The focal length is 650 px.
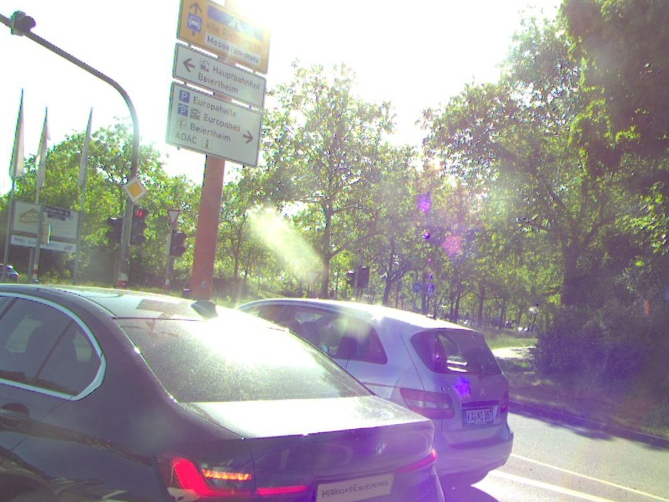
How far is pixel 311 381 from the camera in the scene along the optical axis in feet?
10.3

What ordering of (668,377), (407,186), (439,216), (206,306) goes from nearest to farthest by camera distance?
(206,306) → (668,377) → (439,216) → (407,186)

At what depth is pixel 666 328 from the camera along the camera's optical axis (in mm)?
14810

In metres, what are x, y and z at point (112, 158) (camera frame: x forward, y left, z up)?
(42.11, 12.94, 5.14)

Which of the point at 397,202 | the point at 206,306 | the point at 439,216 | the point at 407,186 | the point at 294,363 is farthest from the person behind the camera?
the point at 407,186

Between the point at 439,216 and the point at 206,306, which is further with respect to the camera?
the point at 439,216

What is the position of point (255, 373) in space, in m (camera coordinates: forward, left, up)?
(3.00, 0.35, -0.54)

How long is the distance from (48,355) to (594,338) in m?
15.4

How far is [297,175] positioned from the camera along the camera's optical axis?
3486 centimetres

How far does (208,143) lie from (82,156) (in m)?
27.0

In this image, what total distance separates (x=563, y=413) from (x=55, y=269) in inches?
2749

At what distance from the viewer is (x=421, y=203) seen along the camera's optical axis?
3328 cm

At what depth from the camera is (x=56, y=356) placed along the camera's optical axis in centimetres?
309

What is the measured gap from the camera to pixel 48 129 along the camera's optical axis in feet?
132

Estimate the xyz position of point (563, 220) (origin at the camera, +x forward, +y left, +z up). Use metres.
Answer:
(27.55, -10.02, 1.34)

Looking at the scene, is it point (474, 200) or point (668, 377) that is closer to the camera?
point (668, 377)

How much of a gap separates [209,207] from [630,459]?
2002 inches

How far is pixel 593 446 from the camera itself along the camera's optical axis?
30.7 feet

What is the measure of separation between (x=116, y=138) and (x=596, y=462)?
4024 centimetres

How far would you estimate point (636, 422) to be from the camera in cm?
1132

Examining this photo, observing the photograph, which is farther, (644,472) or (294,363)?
(644,472)

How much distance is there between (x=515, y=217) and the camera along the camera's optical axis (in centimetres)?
2887

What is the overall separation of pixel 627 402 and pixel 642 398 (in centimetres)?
39
